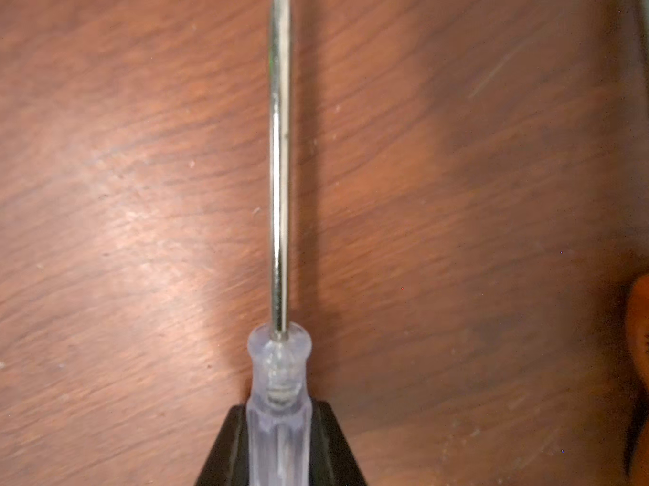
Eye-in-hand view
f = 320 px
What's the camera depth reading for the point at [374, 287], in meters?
0.089 metres.
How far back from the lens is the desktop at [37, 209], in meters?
0.074 metres.
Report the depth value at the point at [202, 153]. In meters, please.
0.074 metres.
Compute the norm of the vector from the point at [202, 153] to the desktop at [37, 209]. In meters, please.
0.046 metres.
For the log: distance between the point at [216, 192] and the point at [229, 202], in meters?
0.004 metres.
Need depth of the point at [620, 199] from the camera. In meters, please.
0.088 metres.
